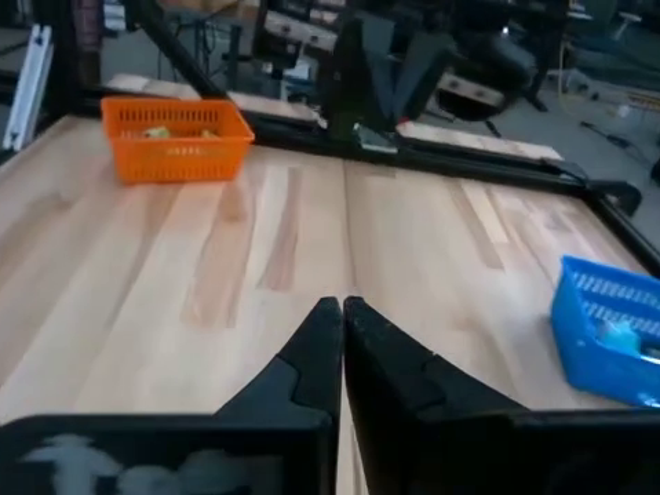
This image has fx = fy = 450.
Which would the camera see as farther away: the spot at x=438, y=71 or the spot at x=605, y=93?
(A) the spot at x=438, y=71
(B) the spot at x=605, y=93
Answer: B
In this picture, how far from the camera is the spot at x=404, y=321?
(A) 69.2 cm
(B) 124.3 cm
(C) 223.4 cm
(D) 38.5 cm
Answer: D
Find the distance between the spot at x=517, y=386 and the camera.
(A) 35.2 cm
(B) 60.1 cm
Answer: A
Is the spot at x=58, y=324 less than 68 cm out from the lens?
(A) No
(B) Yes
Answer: B
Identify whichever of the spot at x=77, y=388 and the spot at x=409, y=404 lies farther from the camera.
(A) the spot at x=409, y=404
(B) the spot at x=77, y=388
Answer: B
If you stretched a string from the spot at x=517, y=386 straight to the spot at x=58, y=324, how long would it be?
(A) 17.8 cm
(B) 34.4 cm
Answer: B
